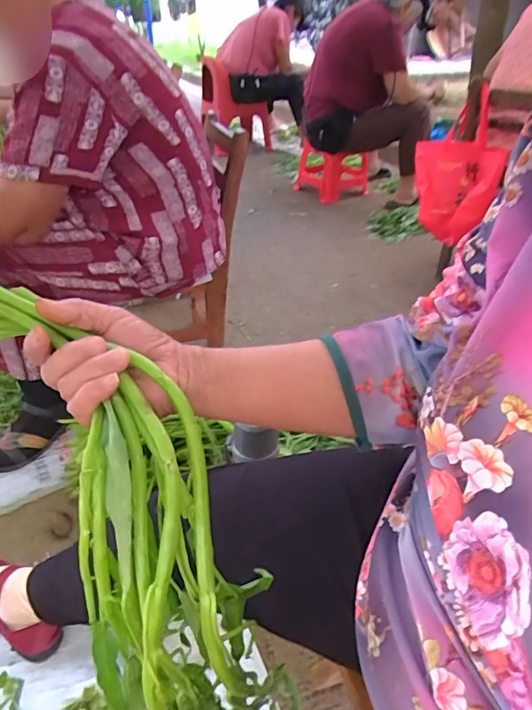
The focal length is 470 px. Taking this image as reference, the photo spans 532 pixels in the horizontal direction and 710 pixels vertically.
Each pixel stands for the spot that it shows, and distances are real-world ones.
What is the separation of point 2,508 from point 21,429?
16.0cm

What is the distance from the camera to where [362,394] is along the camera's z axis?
0.36 metres

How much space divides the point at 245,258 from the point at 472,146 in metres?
0.79

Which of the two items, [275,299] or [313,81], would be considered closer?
[275,299]

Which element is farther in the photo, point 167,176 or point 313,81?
point 313,81

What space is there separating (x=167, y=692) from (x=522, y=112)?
1.50m

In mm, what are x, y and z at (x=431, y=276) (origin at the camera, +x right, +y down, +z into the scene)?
(579, -274, 1653)

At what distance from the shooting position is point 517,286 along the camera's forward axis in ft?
0.79

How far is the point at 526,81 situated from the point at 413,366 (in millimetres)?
1278

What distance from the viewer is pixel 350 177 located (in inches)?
94.29

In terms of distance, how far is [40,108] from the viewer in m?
0.73

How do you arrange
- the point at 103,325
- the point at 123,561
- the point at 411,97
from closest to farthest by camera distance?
the point at 123,561
the point at 103,325
the point at 411,97

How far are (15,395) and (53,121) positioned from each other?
63.6 centimetres

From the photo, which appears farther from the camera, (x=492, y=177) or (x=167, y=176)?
(x=492, y=177)

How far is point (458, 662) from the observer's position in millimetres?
251

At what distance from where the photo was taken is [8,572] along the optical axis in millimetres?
714

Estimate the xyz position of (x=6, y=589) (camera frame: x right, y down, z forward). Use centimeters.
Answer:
(-37.8, 34.1, 68.6)

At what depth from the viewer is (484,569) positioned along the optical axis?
0.752 feet

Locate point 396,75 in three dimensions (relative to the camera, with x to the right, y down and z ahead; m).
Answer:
(0.537, -1.146, 1.935)

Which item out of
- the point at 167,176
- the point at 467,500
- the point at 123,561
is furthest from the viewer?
the point at 167,176

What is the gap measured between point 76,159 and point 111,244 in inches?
5.84

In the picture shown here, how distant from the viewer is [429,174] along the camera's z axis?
4.689ft

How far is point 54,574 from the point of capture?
648 millimetres
